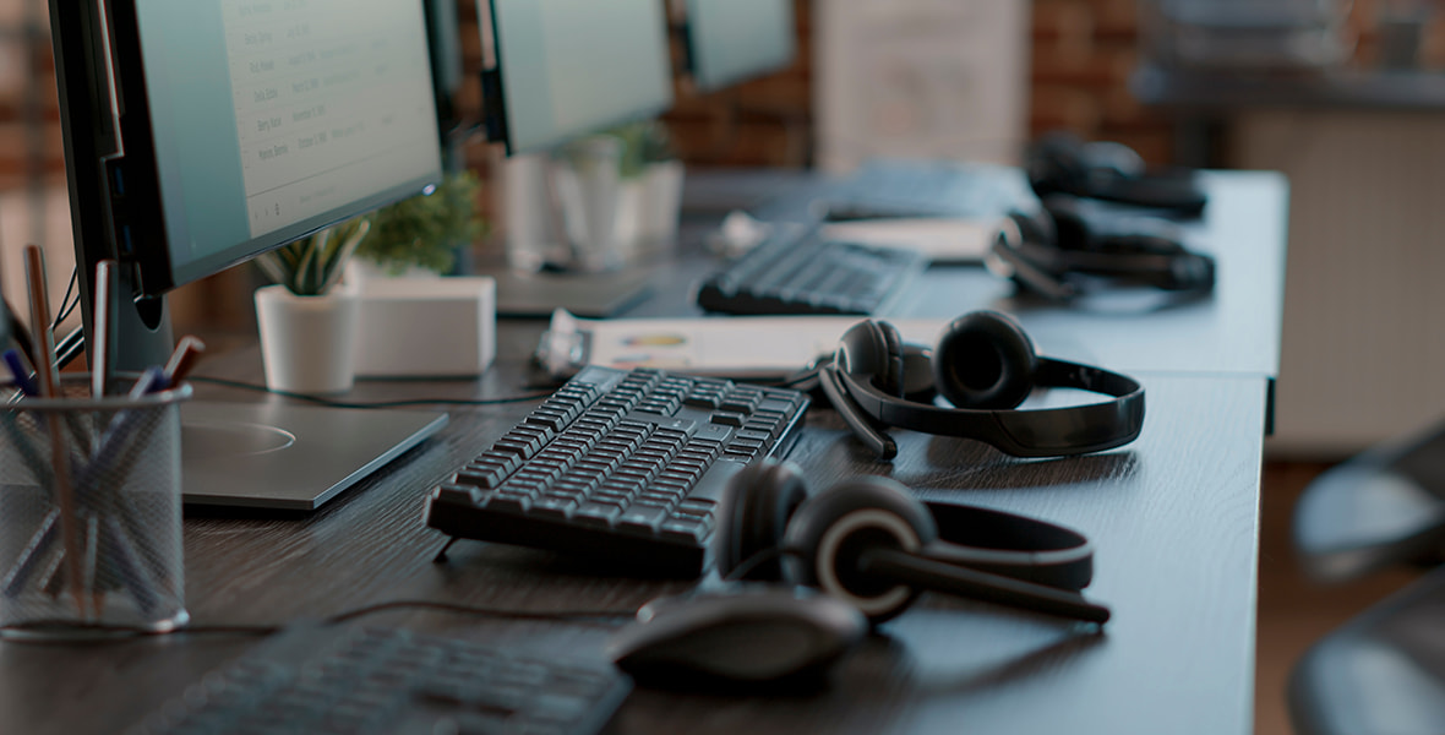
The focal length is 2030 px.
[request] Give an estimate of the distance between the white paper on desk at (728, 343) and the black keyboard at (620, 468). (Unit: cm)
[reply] 39.1 cm
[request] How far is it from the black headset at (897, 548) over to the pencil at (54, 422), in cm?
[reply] 40.7 cm
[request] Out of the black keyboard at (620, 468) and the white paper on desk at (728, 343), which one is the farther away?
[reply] the white paper on desk
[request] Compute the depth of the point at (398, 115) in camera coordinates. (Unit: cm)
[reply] 141.4 cm
